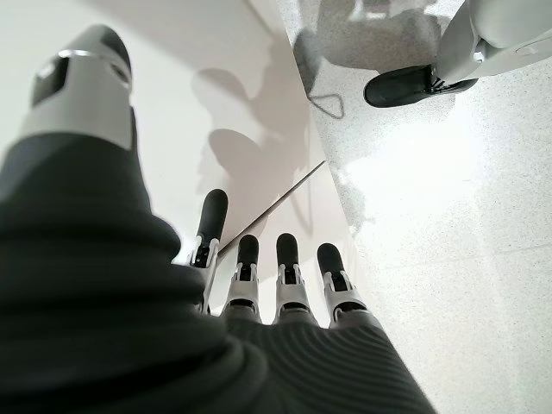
The scene depth at the spot at pixel column 458, row 369 is 605 millimetres.
Relative to the camera, the spot at pixel column 445, row 377 is deeper than the spot at pixel column 17, row 99 by 531 millimetres.
Between the spot at pixel column 122, row 20 and the spot at pixel column 471, row 158, the distance is 614 millimetres.
The depth of the spot at pixel column 122, row 20 is 138 millimetres.
